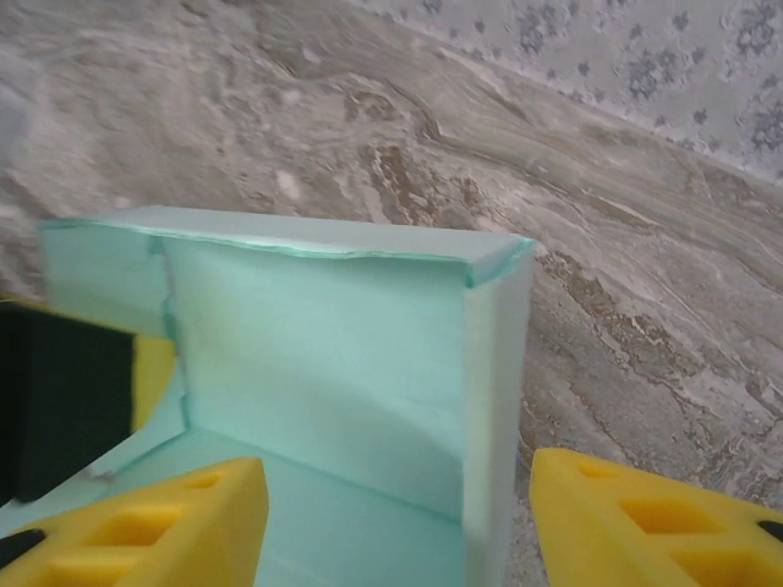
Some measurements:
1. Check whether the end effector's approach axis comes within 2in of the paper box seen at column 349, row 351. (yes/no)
Yes
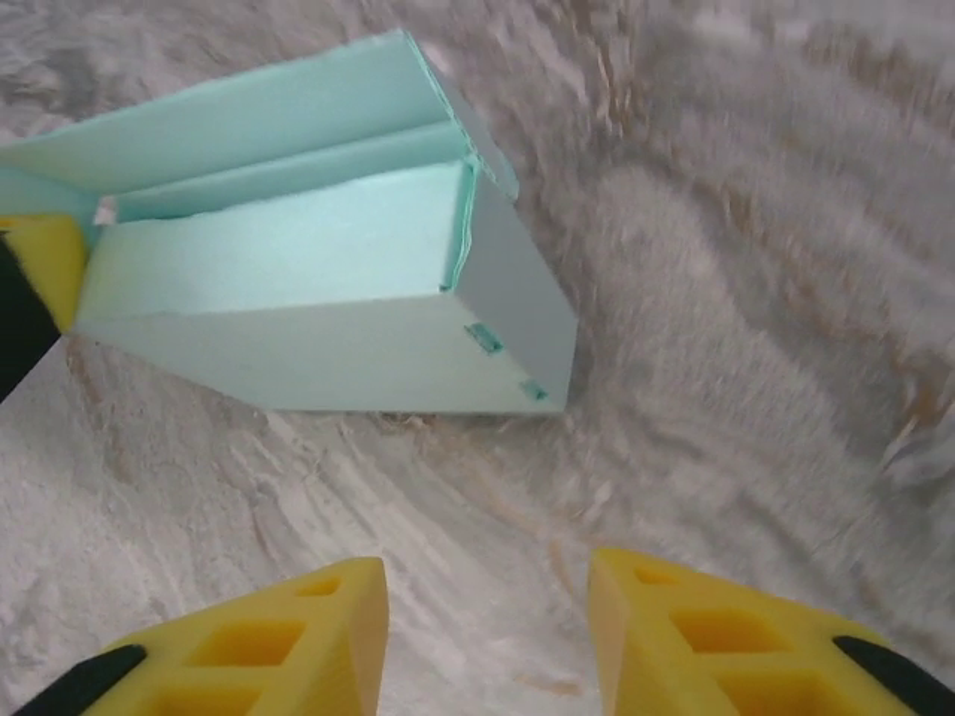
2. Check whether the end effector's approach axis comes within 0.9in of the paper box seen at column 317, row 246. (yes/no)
No
